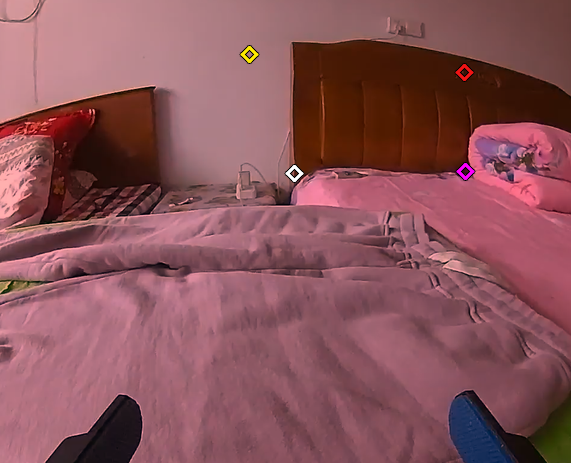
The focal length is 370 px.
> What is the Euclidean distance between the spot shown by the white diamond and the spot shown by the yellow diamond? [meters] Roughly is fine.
0.6 meters
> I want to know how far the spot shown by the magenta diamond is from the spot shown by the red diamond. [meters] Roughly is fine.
0.5 meters
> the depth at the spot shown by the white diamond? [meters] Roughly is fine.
1.6 meters
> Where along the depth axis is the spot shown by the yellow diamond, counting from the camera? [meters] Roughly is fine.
1.5 meters
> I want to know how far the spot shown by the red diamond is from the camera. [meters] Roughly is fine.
1.5 meters
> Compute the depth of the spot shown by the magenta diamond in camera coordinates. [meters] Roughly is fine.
1.6 meters
